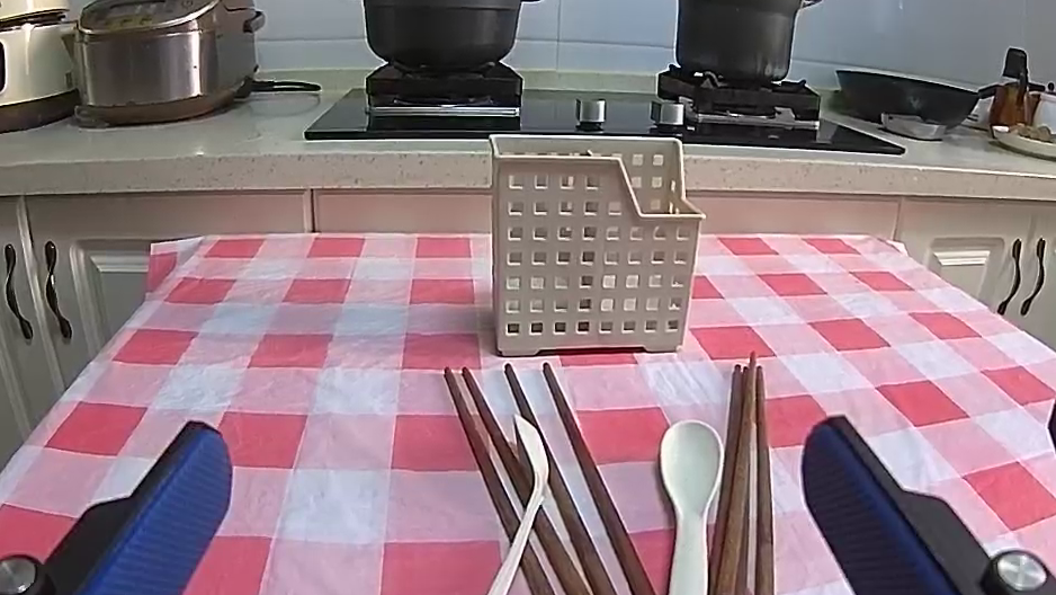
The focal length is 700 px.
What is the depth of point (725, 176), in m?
0.77
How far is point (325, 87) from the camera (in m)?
1.25
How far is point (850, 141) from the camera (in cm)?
91.2
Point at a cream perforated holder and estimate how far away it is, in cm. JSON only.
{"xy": [591, 259], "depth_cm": 48.7}
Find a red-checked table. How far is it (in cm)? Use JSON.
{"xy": [319, 485], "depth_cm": 35.3}
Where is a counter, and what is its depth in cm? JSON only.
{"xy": [161, 158], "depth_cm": 70.0}
